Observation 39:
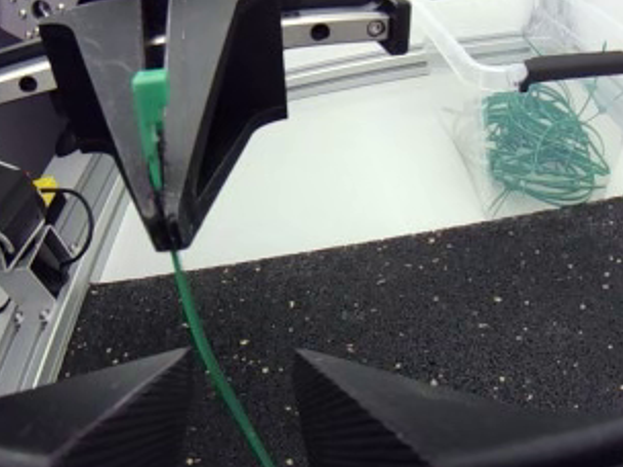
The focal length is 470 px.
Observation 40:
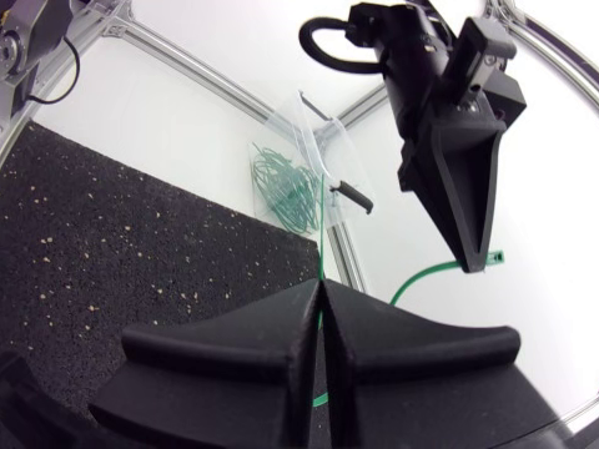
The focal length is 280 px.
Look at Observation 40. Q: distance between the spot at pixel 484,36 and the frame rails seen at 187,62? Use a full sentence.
Measured in 3D, the distance from the spot at pixel 484,36 to the frame rails seen at 187,62 is 65.2 cm.
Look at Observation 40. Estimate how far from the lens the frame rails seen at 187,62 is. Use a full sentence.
The distance between the camera and the frame rails seen at 187,62 comes out to 54.8 cm.
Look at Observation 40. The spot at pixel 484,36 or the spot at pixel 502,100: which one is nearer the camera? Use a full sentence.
Of the spot at pixel 484,36 and the spot at pixel 502,100, the one in front from the camera's view is the spot at pixel 484,36.
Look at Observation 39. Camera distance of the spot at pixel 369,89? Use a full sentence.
Along the camera's viewing axis, the spot at pixel 369,89 is 69.2 cm out.
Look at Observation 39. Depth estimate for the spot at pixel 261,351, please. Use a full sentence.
The z-distance from the camera to the spot at pixel 261,351 is 37.5 cm.
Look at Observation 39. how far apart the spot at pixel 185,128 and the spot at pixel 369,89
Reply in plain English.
Straight-line distance, the spot at pixel 185,128 to the spot at pixel 369,89: 64.9 cm.
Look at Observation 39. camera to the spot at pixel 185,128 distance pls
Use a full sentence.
The z-distance from the camera to the spot at pixel 185,128 is 8.6 cm.
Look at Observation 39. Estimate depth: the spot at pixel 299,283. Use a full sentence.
From where the picture was taken, the spot at pixel 299,283 is about 42.1 cm away.
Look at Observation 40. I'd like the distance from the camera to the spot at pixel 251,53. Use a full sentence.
The estimated depth of the spot at pixel 251,53 from the camera is 59.8 cm.
